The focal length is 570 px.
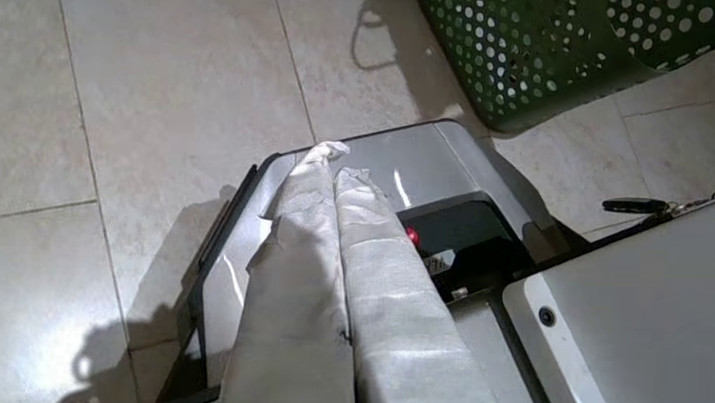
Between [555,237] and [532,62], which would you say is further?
[532,62]

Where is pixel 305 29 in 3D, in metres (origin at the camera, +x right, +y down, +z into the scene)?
(-0.091, -0.287, 0.940)

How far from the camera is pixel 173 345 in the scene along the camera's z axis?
722mm

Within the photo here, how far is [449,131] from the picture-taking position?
68.1cm

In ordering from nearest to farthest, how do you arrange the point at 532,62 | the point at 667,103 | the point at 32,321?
the point at 32,321, the point at 532,62, the point at 667,103

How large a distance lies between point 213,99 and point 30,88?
0.258 metres

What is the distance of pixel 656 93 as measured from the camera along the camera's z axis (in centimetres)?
127.8

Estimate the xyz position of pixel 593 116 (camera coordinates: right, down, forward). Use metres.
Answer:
(0.457, -0.166, 1.178)

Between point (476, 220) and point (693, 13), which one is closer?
point (476, 220)

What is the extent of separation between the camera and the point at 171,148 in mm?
788

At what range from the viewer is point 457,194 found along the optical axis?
0.664m

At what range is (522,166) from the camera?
1062 millimetres

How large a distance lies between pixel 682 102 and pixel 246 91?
966mm

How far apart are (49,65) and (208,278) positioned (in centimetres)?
43.5

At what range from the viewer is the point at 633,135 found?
1.210 m

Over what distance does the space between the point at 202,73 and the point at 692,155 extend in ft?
3.373

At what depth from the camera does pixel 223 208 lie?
799mm

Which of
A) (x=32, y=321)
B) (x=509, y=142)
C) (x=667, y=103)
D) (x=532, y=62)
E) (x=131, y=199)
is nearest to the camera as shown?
(x=32, y=321)

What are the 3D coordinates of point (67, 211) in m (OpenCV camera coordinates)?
(-0.387, 0.013, 0.703)

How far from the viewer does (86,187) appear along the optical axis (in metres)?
0.722

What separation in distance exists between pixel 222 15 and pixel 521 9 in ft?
1.487

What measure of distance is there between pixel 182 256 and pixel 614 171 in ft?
2.780

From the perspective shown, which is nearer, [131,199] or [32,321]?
[32,321]
